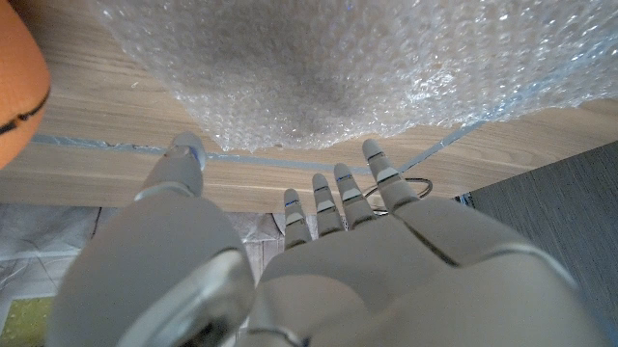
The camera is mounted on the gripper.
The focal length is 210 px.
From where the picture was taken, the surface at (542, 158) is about 316 millimeters away.
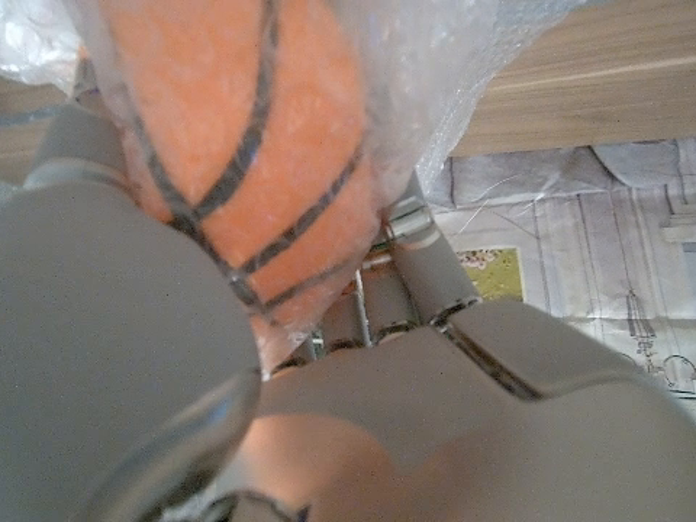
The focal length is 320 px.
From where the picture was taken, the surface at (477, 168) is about 507 millimeters away.
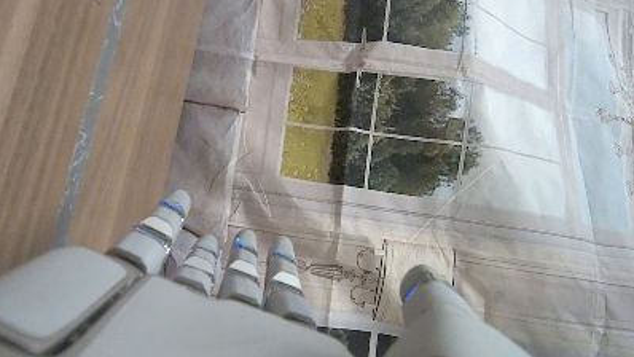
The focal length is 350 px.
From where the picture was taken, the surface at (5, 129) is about 128 millimeters away.
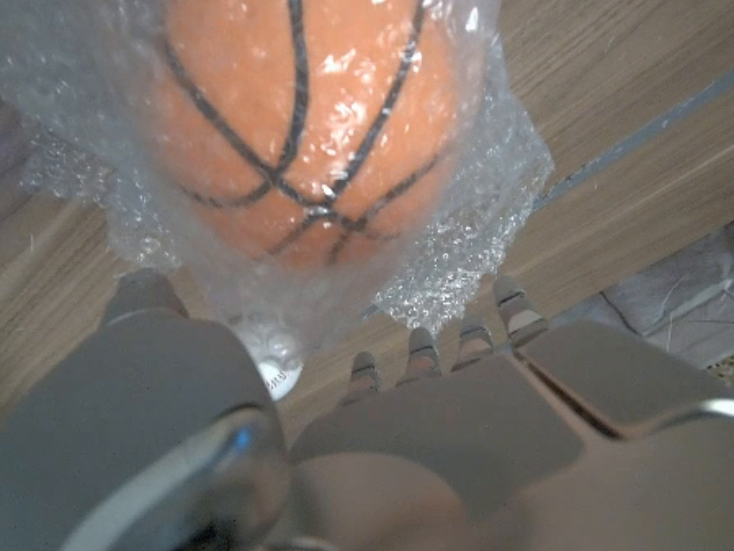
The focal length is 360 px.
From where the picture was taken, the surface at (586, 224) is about 387 millimeters away.
